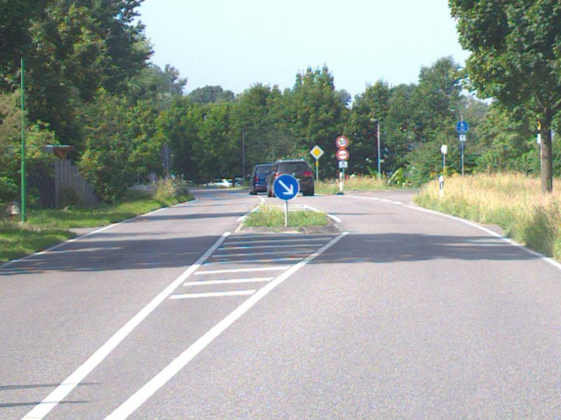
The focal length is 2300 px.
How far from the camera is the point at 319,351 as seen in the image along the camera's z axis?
18676 millimetres

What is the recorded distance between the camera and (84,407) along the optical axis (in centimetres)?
1451

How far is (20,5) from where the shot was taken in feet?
120

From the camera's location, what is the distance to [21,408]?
573 inches

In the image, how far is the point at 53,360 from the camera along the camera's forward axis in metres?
18.0

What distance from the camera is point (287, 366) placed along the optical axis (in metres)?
17.4

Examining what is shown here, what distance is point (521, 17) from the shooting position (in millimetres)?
52899

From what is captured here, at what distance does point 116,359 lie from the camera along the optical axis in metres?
17.9
